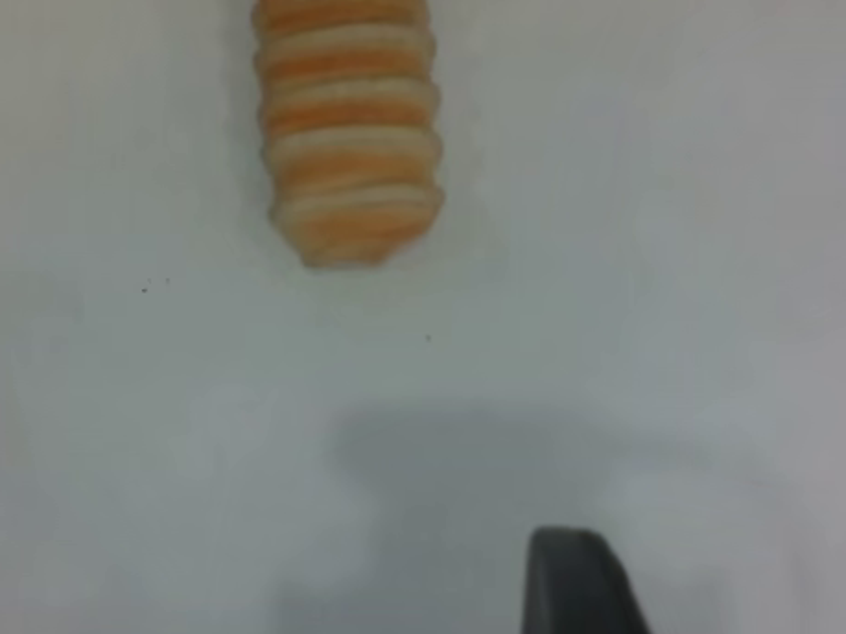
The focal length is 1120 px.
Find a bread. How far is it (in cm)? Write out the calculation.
Pixel: (347, 46)
Opposite edges: (261, 76), (432, 64)
Apparent span = √((432 − 261)² + (76 − 64)²) = 171 px
Physical span ≈ 6.0 cm
Depth = focal length × physical span / apparent span = 1120 × 6.0 / 171 = 39.3 cm
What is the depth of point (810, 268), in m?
0.420
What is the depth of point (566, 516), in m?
0.407
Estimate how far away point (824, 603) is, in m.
0.406
